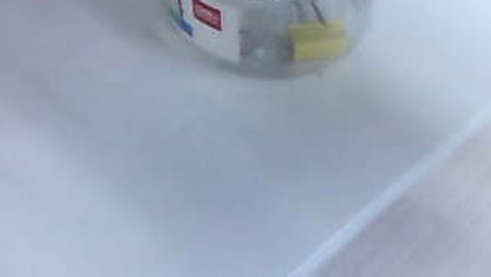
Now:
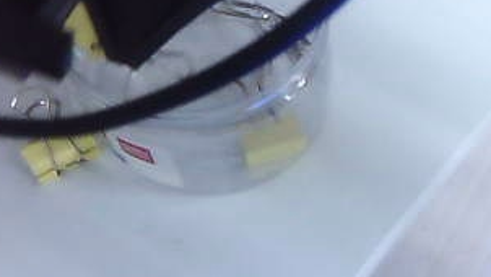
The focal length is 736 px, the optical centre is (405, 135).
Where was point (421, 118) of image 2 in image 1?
[450, 79]
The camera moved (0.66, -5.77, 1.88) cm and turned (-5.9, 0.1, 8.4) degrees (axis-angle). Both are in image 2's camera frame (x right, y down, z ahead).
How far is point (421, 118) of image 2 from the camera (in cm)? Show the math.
In image 1: (450, 79)
Lens distortion: small
Without the rotation = (450, 79) rotated by (5.9, -0.1, -8.4) degrees = (435, -4)
Disparity in y = -4 - 118 = -122 px
Pixels from centre = -4 - 135 = -139 px
Depth = (focal length * move down - pixels from centre * move ahead) / disparity = (736 * (-5.77) - (-139) * 1.88) / (-122) = (-4246.72 - (-261.32)) / (-122) = -3985.4 / (-122) = 32.7 cm
